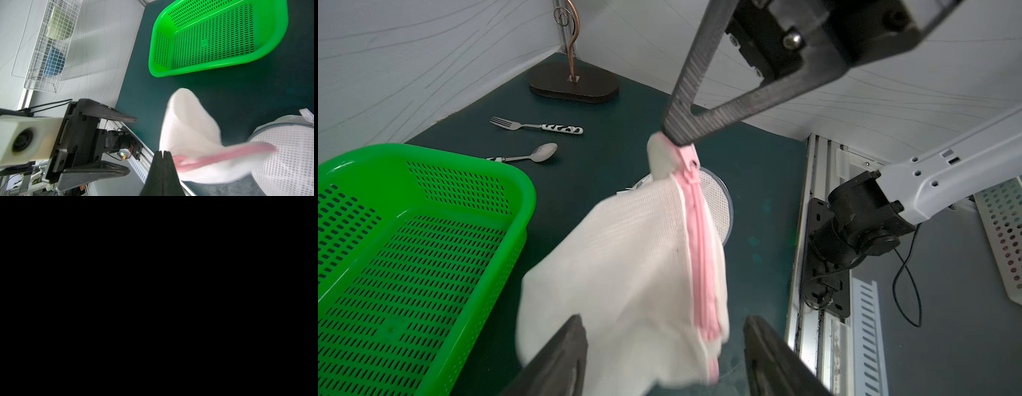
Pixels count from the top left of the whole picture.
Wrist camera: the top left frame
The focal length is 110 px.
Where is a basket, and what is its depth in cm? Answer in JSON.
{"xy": [204, 68], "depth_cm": 31.0}
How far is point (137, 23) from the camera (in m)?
0.746
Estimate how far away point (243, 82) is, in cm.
31.1
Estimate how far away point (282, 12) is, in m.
0.211
